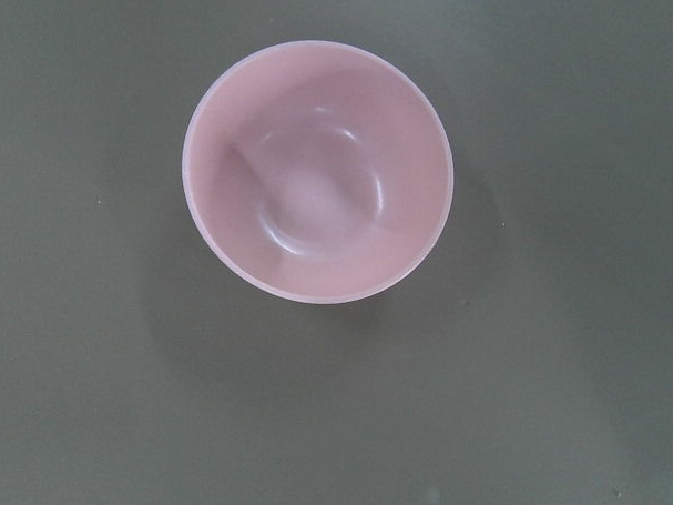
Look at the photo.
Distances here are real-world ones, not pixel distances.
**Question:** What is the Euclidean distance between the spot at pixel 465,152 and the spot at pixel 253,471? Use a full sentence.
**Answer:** Going straight from the spot at pixel 465,152 to the spot at pixel 253,471 covers 22.5 cm.

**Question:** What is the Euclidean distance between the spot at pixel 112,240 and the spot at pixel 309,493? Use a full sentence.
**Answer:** Going straight from the spot at pixel 112,240 to the spot at pixel 309,493 covers 17.5 cm.

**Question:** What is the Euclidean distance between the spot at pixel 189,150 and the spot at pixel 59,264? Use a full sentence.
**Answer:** Going straight from the spot at pixel 189,150 to the spot at pixel 59,264 covers 10.1 cm.

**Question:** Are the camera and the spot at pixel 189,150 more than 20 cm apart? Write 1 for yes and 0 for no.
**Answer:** 1

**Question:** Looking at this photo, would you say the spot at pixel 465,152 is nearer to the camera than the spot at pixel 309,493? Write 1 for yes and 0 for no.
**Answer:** 0

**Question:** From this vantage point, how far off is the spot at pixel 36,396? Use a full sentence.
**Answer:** In camera coordinates, the spot at pixel 36,396 has a depth of 26.6 cm.

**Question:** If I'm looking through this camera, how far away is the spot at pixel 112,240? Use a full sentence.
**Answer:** The z-distance from the camera to the spot at pixel 112,240 is 28.5 cm.

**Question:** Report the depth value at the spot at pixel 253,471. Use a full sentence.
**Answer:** From where the picture was taken, the spot at pixel 253,471 is about 27.5 cm away.

